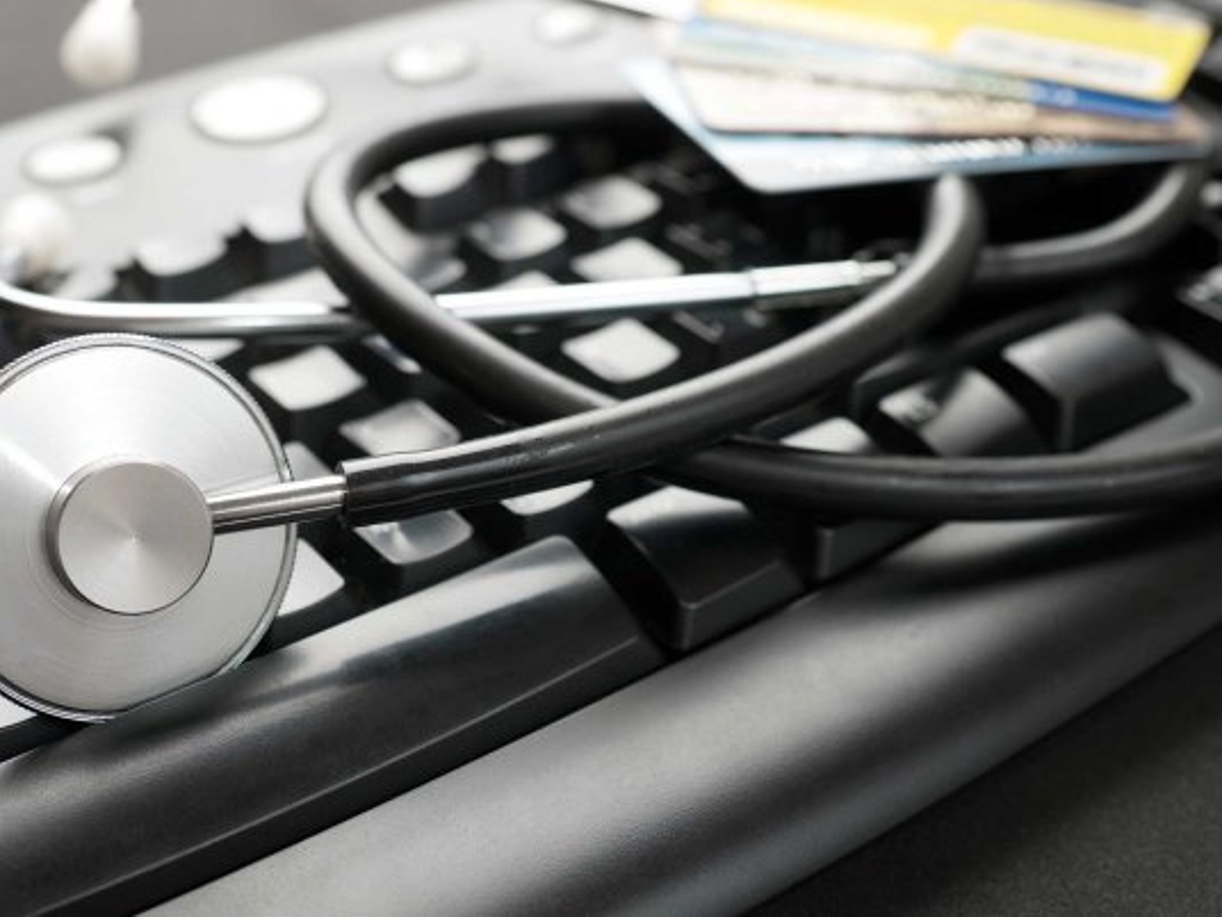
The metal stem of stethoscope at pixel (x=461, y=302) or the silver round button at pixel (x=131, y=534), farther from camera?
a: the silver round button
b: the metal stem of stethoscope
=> b
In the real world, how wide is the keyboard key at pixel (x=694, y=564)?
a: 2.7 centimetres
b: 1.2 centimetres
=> a
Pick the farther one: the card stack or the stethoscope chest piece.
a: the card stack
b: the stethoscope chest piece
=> a
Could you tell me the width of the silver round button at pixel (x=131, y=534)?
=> 1.9 centimetres
